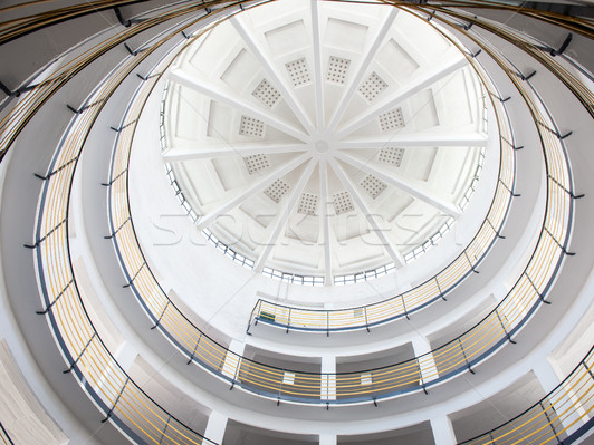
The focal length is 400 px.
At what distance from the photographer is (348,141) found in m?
17.8

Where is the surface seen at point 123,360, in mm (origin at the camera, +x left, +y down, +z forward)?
(5152, 4112, 11949)

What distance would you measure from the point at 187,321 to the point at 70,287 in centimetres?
526

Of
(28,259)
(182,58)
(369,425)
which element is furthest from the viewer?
(182,58)

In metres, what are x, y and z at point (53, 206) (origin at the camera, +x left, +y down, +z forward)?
(5.47, -0.35, 9.06)

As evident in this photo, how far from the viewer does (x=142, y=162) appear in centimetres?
1494

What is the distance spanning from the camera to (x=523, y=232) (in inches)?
493

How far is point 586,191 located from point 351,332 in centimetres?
929

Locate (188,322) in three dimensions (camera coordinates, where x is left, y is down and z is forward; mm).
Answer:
(3992, 3689, 14709)

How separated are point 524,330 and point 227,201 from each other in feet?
43.2

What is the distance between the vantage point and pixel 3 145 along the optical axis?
6107 millimetres

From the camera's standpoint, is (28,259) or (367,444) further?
(367,444)

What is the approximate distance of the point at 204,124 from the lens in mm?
17751

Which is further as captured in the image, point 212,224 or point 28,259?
point 212,224

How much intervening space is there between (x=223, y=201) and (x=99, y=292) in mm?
8045

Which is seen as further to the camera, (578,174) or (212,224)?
(212,224)

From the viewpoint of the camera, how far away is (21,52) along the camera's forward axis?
4482mm

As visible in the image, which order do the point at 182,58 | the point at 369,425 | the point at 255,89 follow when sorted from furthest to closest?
the point at 255,89 → the point at 182,58 → the point at 369,425

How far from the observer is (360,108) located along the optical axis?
1803cm

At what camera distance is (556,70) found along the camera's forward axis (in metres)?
6.08

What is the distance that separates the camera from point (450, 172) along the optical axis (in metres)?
17.8

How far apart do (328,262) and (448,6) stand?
46.9 ft

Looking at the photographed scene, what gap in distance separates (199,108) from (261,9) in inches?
190
